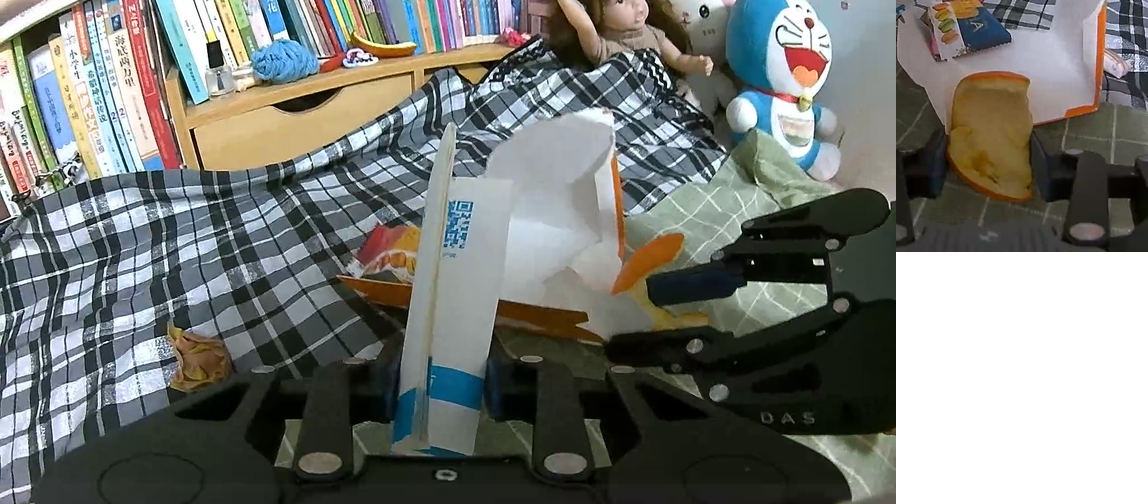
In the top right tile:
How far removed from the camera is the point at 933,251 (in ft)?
0.178

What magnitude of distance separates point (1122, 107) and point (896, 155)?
0.540ft

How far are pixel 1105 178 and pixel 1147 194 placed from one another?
0.51 inches

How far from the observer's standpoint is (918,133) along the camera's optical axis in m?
0.188

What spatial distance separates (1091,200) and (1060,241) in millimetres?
19

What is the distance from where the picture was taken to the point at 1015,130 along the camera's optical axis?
0.430 feet

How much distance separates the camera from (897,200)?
0.231 feet

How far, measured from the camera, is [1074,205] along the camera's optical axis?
0.240ft

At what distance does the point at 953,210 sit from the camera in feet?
0.534

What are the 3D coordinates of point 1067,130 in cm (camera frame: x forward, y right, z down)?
(20.4, 2.7, 0.3)

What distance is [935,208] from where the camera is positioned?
16.2cm

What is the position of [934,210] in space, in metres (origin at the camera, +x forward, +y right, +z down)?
(0.162, -0.042, 0.043)

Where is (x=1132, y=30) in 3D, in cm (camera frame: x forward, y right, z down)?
(30.5, 10.8, -8.8)

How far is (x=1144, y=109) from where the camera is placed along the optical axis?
221mm

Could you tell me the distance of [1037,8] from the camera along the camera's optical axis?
1.003ft

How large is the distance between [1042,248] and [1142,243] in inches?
0.70
